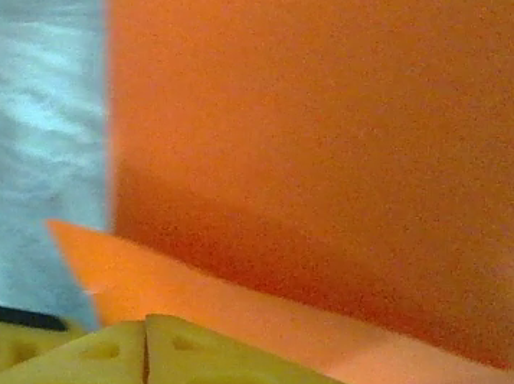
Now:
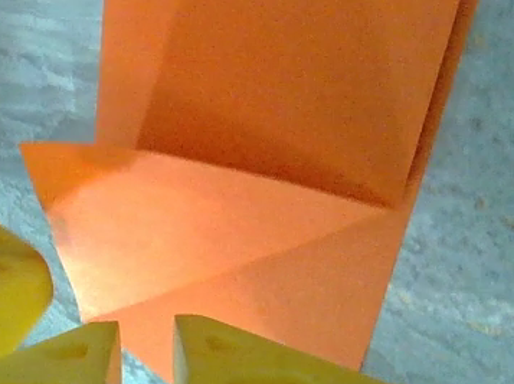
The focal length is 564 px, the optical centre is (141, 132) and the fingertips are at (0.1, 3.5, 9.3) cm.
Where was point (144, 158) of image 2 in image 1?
[174, 266]
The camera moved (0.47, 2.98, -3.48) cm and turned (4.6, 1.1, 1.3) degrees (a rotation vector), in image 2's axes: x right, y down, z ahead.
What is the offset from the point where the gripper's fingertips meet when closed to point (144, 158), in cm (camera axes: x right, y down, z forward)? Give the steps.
Match in image 1: (174, 266)
Lens distortion: small
Corrected for the turn = (174, 266) rotated by (-4.6, -1.1, -1.3) degrees = (167, 314)
Parallax in y = 314 - 158 = 156 px
Pixels from centre = 314 - 132 = 182 px
Depth = (focal length × move down - pixels from centre × move ahead) / parallax = (564 × 2.98 - 182 × (-3.48)) / 156 = (1680.72 - (-633.36)) / 156 = 2314.08 / 156 = 14.8 cm
Right of the camera = (x - centre x) × depth / focal length = (144 - 141) × 14.8 / 564 = 0.1 cm
Down from the camera = (y - centre y) × depth / focal length = (158 - 132) × 14.8 / 564 = 0.7 cm
Offset = (right, down, depth) - fingertips = (0.1, 0.7, 14.8) - (0.1, 3.5, 9.3) = (0.0, -2.8, 5.5) cm
Between the fingers? no
